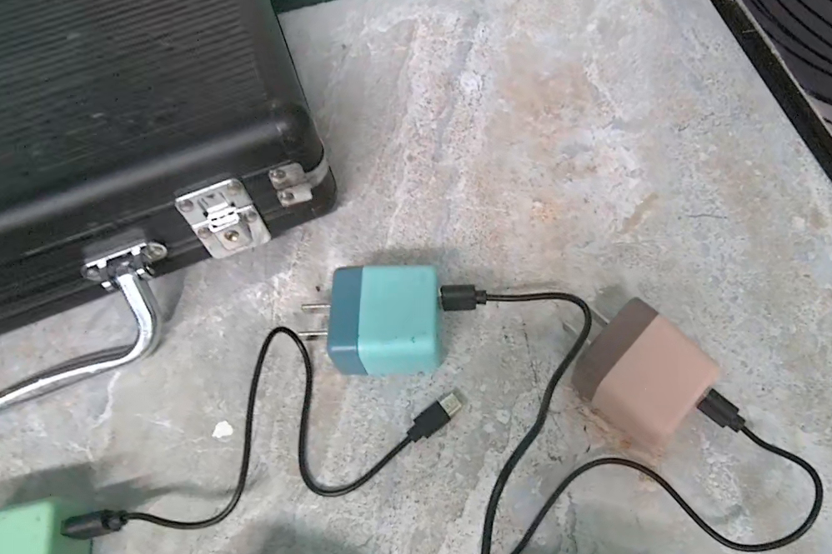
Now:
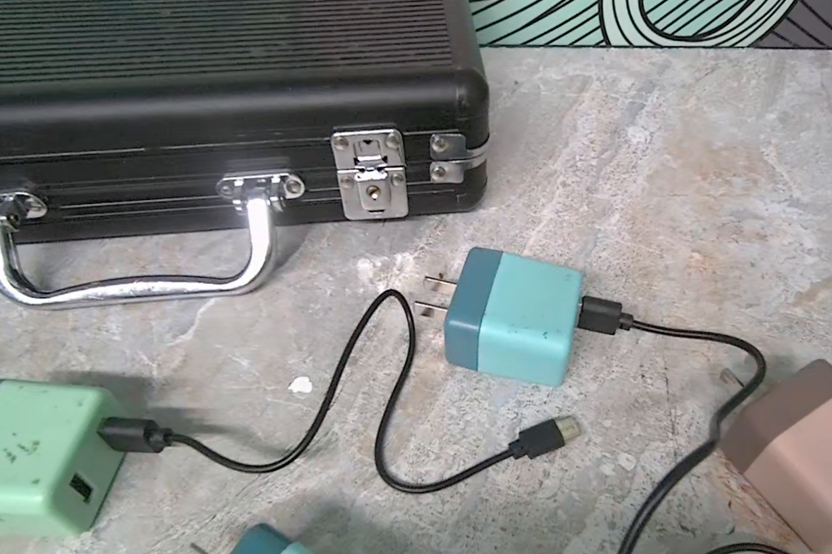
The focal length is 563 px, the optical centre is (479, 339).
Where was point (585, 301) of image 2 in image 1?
[444, 291]
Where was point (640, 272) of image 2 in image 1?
[491, 236]
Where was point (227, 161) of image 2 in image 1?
[84, 248]
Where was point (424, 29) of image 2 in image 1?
[230, 56]
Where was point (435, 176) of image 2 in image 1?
[285, 201]
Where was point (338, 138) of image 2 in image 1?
[181, 202]
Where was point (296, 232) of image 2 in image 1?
[173, 279]
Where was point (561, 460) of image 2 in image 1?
[451, 431]
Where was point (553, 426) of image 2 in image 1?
[438, 407]
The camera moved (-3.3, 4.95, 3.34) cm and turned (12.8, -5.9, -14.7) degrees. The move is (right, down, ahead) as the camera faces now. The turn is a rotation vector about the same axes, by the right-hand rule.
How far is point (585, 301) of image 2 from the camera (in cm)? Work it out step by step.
In image 1: (444, 291)
Lens distortion: small
Without the rotation = (444, 291) rotated by (-12.8, 5.9, 14.7) degrees = (499, 416)
Parallax in y = 416 - 301 = 115 px
Pixels from centre = 416 - 339 = 77 px
Depth = (focal length * move down - pixels from centre * move ahead) / parallax = (563 * 4.95 - 77 * 3.34) / 115 = (2786.85 - 257.18) / 115 = 2529.67 / 115 = 22.0 cm
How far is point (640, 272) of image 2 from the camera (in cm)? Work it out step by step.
In image 1: (491, 236)
Lens distortion: small
Without the rotation = (491, 236) rotated by (-12.8, 5.9, 14.7) degrees = (558, 375)
Parallax in y = 375 - 272 = 103 px
Pixels from centre = 375 - 339 = 36 px
Depth = (focal length * move down - pixels from centre * move ahead) / parallax = (563 * 4.95 - 36 * 3.34) / 103 = (2786.85 - 120.24) / 103 = 2666.61 / 103 = 25.9 cm
